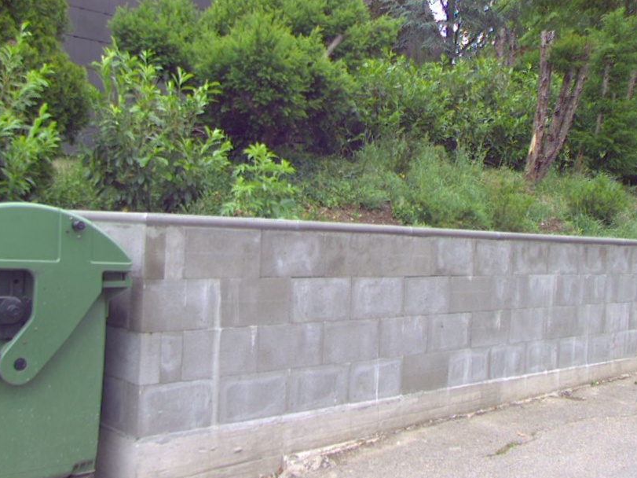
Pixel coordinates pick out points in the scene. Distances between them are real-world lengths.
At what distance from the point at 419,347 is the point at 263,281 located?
1417 mm

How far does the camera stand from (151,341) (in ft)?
12.4

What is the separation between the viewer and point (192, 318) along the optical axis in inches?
155

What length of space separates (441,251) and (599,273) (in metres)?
2.27

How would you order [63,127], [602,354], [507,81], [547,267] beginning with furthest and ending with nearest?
[507,81] > [602,354] > [547,267] > [63,127]

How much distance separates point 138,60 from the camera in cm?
603

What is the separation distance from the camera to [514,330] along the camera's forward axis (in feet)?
19.7

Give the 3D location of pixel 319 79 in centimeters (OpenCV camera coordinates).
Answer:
(0, -140, 719)

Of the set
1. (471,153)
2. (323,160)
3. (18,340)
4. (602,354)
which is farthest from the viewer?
(471,153)

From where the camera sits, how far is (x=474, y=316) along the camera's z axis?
5624 mm

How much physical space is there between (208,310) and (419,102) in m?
7.47

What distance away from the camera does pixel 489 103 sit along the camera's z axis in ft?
40.7

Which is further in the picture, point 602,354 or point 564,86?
point 564,86

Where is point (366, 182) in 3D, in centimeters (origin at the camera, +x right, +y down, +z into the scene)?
(47, -53, 775)

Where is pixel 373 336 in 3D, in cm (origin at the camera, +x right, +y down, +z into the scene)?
(34, 59, 490)

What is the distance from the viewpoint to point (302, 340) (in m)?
4.44

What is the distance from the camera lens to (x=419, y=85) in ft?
35.6

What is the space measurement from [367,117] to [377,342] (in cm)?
548

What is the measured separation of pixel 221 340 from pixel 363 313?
109 centimetres

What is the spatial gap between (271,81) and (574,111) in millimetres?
5966

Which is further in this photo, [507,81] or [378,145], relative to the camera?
[507,81]

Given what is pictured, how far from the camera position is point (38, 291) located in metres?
3.25

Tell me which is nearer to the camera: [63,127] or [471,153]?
[63,127]
